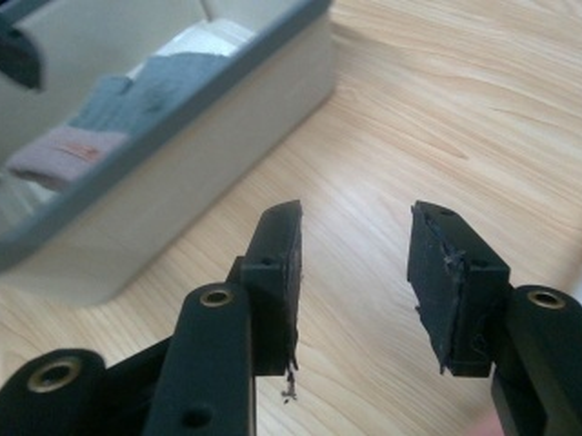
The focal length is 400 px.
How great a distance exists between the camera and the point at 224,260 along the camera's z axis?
25.1 centimetres

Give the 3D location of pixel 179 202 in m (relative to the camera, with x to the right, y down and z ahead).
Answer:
(-0.067, -0.009, 0.243)

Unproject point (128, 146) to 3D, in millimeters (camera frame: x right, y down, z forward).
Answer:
(-76, -34, 192)

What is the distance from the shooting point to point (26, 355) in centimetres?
25.0

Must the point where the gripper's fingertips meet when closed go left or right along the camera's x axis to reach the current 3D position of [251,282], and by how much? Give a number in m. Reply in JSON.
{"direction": "left", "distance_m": 0.024}

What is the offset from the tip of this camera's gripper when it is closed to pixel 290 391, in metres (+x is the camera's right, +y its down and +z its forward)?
(-0.017, 0.081, 0.088)

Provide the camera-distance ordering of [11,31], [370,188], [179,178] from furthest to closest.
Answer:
[370,188]
[179,178]
[11,31]

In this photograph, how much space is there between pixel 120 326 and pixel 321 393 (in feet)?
0.419

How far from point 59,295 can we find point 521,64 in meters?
0.340

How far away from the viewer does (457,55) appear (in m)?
0.295

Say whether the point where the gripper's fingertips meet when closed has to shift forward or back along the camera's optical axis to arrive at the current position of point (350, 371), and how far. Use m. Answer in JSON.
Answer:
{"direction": "forward", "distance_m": 0.091}

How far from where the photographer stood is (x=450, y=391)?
0.614 ft

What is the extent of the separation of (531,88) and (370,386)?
0.230m

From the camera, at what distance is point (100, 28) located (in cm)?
33.0

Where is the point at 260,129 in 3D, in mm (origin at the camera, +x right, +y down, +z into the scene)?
(-19, -58, 260)

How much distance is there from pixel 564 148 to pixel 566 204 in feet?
0.139

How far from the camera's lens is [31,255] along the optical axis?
0.188m

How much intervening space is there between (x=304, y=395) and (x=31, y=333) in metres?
0.178

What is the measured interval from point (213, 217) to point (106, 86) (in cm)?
14.7

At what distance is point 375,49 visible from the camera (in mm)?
317

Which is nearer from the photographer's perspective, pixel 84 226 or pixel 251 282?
pixel 251 282

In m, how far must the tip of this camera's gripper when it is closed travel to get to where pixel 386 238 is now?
0.129

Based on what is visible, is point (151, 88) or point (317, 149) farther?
point (151, 88)

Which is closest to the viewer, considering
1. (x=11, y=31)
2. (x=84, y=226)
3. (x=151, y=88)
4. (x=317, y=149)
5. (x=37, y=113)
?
(x=11, y=31)

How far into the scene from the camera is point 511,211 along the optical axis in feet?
0.738

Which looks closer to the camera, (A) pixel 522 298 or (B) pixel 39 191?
(A) pixel 522 298

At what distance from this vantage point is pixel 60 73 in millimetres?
328
